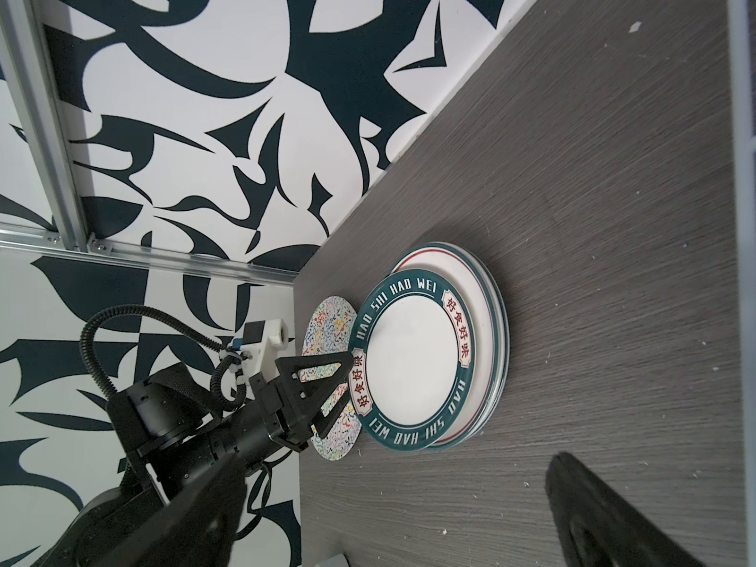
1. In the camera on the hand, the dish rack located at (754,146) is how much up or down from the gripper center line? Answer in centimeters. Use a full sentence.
In the wrist view, the vertical jog that puts the tool tip in line with the dish rack located at (754,146) is 7.3 cm up.
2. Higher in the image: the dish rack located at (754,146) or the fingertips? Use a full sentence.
In the image, the dish rack located at (754,146) appears higher than the fingertips.
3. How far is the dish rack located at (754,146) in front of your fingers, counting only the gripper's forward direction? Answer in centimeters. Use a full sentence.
The approach-axis offset between the TCP and the dish rack located at (754,146) is 13.5 cm.
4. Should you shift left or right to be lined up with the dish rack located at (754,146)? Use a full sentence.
From the hand's current position, the dish rack located at (754,146) is to the right.
